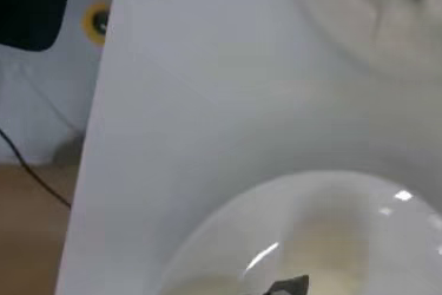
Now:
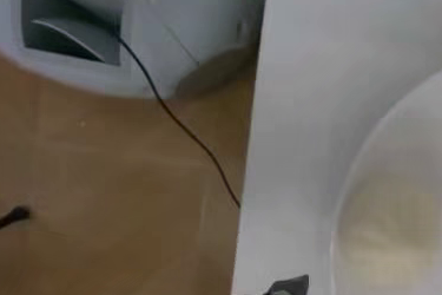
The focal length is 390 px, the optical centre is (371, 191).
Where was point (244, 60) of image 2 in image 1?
hidden
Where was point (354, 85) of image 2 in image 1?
[173, 197]
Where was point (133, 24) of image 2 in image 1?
[1, 92]
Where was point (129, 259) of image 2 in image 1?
out of view
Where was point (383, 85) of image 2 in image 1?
[202, 197]
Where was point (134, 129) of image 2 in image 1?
[1, 193]
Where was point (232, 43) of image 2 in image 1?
hidden
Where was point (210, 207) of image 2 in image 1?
hidden
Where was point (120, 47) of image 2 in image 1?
out of view
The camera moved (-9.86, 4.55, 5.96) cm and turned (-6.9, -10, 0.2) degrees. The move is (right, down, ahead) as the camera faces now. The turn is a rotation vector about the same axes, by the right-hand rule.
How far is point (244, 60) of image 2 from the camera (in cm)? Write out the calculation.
Match in image 1: hidden, so can't triangulate
Estimated depth ~ 91.5 cm
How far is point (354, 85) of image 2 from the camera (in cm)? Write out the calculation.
Match in image 1: (173, 197)
Lens distortion: small
With the camera's turn undone = (173, 197) rotated by (6.9, 10, -0.2) degrees = (252, 152)
Parallax in x = 252 - 354 = -102 px
Pixels from centre = 252 - 371 = -119 px
Depth = (focal length * move right - pixels from centre * move ahead) / parallax = (390 * (-9.86) - (-119) * 5.96) / (-102) = (-3845.4 - (-709.24)) / (-102) = -3136.16 / (-102) = 30.7 cm
